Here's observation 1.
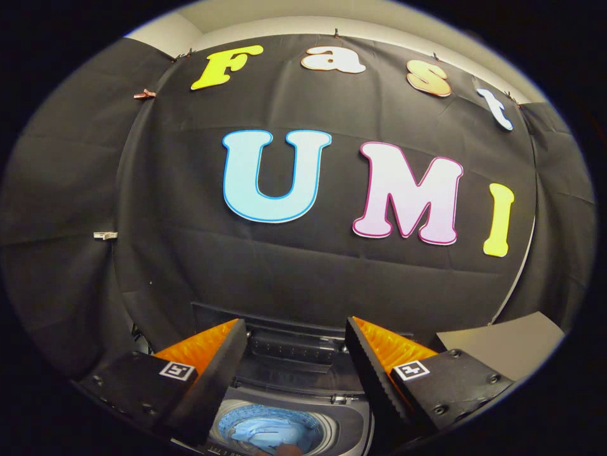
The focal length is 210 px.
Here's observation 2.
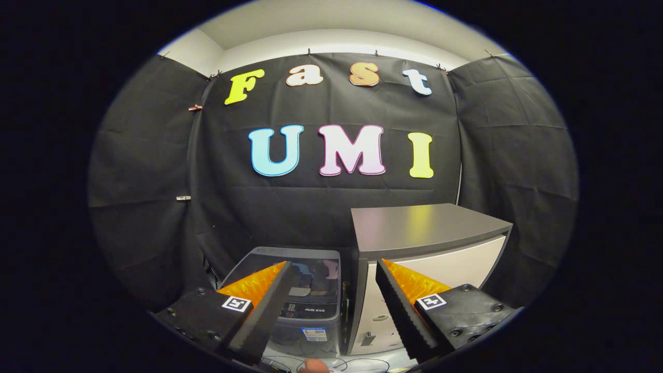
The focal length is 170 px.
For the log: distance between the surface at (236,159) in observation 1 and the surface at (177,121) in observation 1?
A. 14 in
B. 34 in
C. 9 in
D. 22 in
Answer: A. 14 in
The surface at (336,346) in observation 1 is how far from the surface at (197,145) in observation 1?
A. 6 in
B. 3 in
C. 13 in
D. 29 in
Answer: D. 29 in
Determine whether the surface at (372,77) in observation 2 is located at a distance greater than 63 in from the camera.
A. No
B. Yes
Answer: A. No
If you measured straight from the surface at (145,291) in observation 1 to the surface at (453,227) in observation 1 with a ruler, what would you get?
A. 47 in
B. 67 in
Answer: A. 47 in
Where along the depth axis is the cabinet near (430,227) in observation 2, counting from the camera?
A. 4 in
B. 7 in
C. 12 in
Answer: C. 12 in
